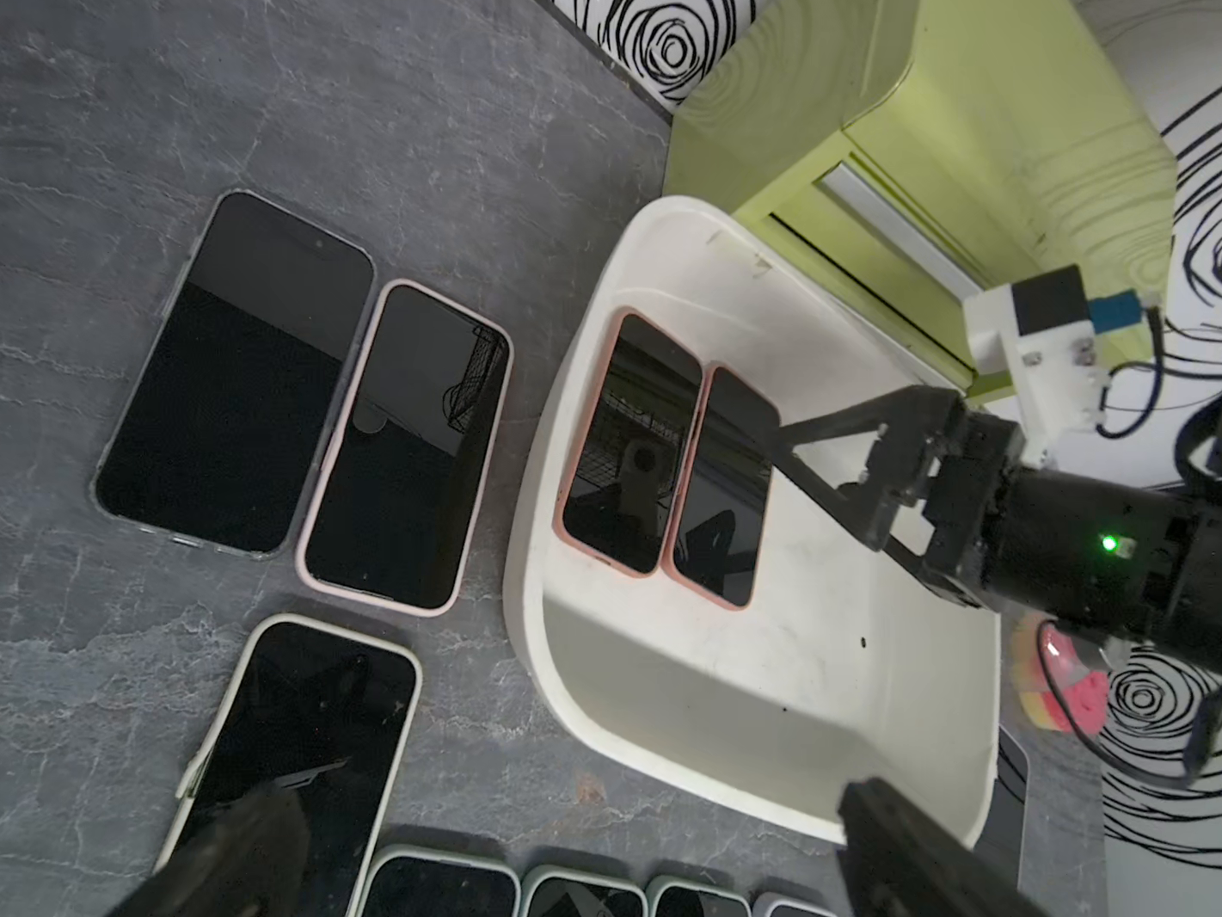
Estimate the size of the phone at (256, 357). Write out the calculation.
Real size: about 15.0 cm
Endpoints: (177, 535), (316, 226)
Size in the image = sqrt((316 - 177)^2 + (535 - 226)^2) = 339 px
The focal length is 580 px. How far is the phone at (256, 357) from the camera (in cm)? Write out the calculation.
Distance from the camera = focal length * real size / size in the image = 580 * 15.0 / 339 = 25.7 cm
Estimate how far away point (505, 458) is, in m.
0.318
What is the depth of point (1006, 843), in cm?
48.2
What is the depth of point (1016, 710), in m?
0.538
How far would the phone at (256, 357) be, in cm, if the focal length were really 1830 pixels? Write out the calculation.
Distance from the camera = focal length * real size / size in the image = 1830 * 15.0 / 339 = 81.0 cm
